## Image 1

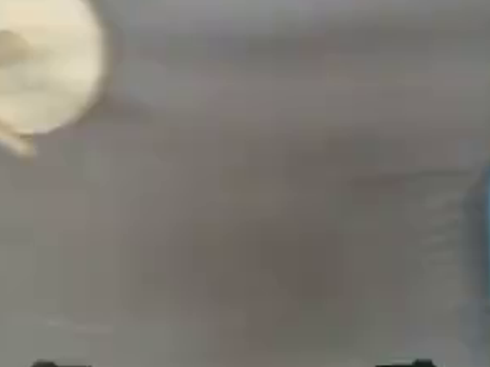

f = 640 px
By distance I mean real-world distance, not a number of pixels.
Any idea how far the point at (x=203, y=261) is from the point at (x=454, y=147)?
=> ~0.242 m
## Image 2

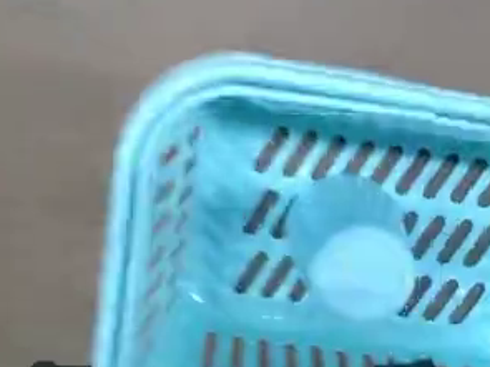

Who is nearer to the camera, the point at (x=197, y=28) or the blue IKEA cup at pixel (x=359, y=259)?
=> The blue IKEA cup at pixel (x=359, y=259)
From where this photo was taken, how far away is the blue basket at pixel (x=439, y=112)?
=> ~0.249 m
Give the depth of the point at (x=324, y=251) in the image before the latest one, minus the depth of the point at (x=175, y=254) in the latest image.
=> 0.190 m
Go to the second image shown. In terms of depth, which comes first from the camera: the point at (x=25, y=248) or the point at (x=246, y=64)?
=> The point at (x=246, y=64)
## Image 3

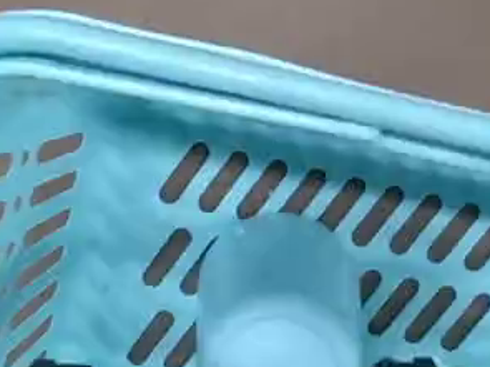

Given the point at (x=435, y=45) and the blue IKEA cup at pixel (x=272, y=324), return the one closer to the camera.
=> The blue IKEA cup at pixel (x=272, y=324)
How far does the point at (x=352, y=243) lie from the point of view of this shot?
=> ~0.300 m
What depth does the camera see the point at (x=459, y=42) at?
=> ~0.282 m
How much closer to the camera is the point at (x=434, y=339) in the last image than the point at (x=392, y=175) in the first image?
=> 0.231 m
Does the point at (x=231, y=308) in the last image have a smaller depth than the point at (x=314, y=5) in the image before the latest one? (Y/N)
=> Y
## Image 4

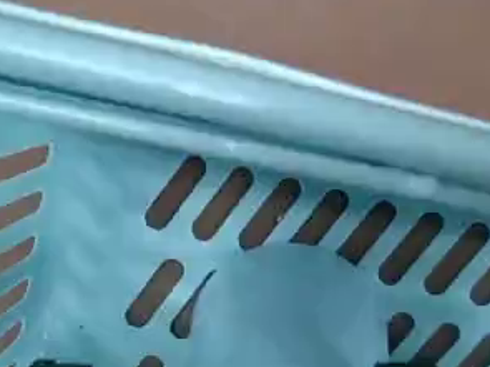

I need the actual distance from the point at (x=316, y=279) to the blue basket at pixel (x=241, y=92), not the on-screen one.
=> ~0.141 m
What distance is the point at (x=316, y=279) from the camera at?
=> ~0.217 m
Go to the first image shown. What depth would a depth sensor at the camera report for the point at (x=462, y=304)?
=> ~0.579 m
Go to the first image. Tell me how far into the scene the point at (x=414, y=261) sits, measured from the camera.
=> ~0.567 m
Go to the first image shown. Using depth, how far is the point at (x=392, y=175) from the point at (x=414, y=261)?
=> ~0.086 m
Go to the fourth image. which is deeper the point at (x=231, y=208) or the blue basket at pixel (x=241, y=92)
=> The point at (x=231, y=208)
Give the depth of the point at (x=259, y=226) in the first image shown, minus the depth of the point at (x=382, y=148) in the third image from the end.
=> 0.166 m
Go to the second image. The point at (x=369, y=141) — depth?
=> ~0.402 m
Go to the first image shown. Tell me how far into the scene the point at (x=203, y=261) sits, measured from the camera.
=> ~0.588 m
